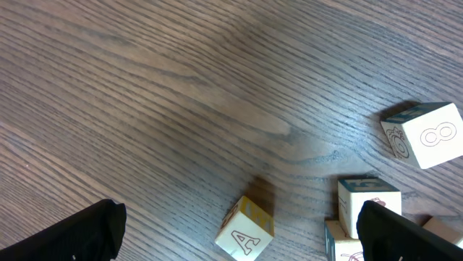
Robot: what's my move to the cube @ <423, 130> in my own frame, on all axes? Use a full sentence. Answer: For the jaws to reach the cube @ <423, 130>, they need to travel 0.113 m right, 0.012 m up and 0.052 m forward.
